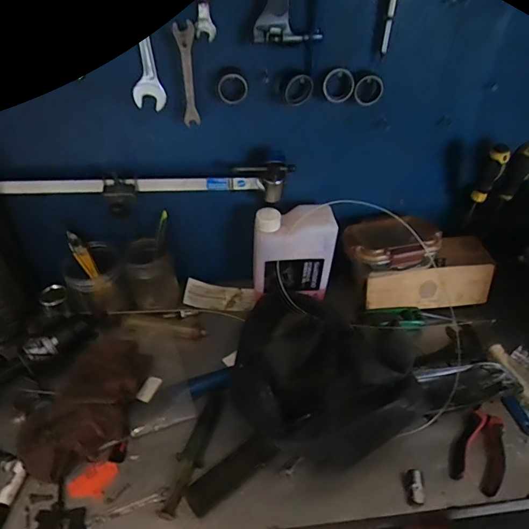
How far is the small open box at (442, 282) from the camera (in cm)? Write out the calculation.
Opposite edges: (367, 278), (494, 269)
Actual span parallel to the image plane ≈ 22.2 cm
Apparent span = sqrt((494 - 367)^2 + (278 - 269)^2) = 127 px
Focal length ≈ 400 px
Distance from the camera = focal length * actual span / apparent span = 400 * 22.2 / 127 = 69.9 cm
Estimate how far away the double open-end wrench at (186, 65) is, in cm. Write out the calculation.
Opposite edges: (186, 21), (192, 124)
Actual span parallel to the image plane ≈ 12.8 cm
Apparent span = sqrt((192 - 186)^2 + (124 - 21)^2) = 103 px
Distance from the camera = focal length * actual span / apparent span = 400 * 12.8 / 103 = 49.7 cm
